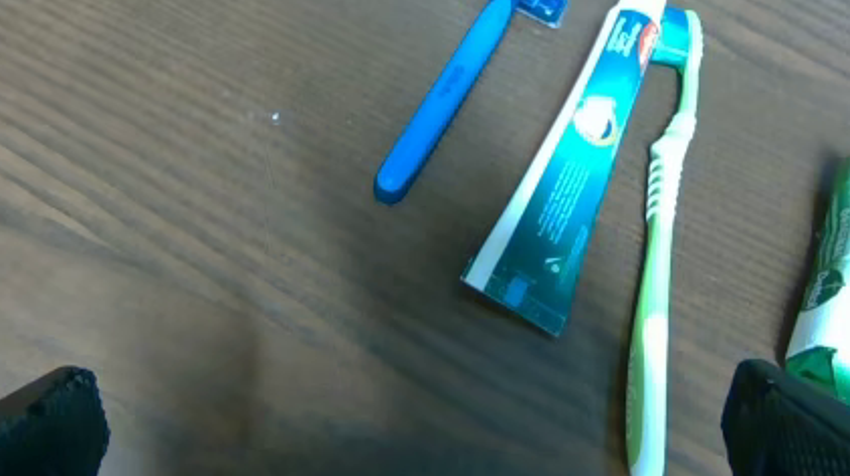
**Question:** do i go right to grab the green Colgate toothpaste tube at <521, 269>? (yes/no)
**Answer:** yes

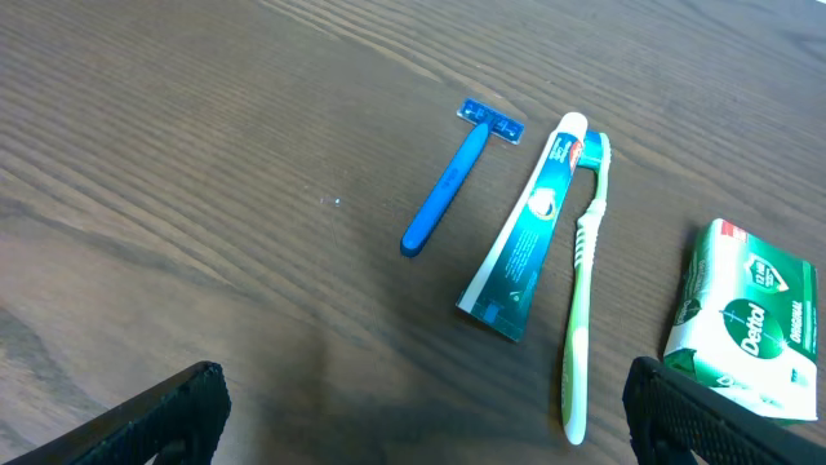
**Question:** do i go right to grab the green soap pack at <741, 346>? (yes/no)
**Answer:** yes

